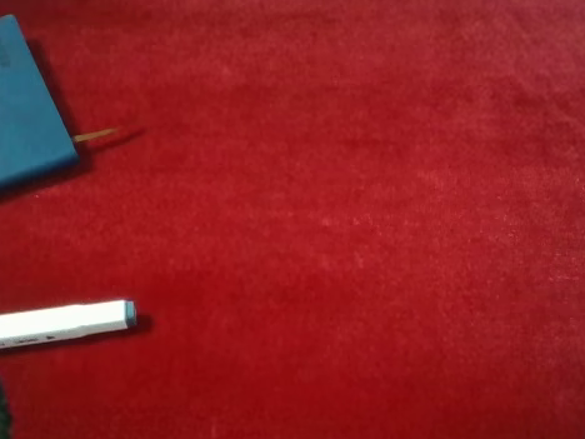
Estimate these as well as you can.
By my estimate, the surface at (511, 124) is 52.6 cm from the camera.
From the lens, the surface at (535, 143) is about 51.4 cm away.
The image puts the surface at (501, 75) at a depth of 56.0 cm.
The z-distance from the camera to the surface at (348, 63) is 57.1 cm.
The depth at the surface at (315, 283) is 43.7 cm.
